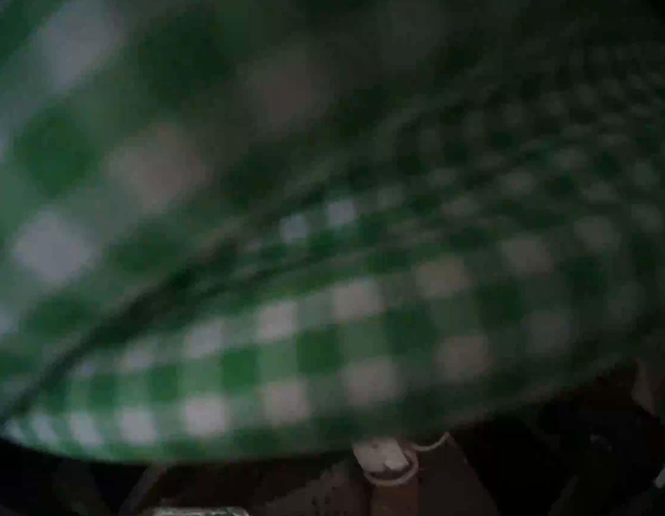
### Estimate the real-world distance between the spot at <339, 475> and the spot at <296, 484>.
0.9 inches

### which of the spot at <296, 484> and the spot at <416, 476> does the camera see from farther away
The spot at <416, 476>

### So how far away from us is the spot at <339, 475> in this picture?
4.3 inches

### Report the depth value at the spot at <252, 512>.
3.0 inches

### For this image, determine the depth of the spot at <344, 472>.
4.4 inches

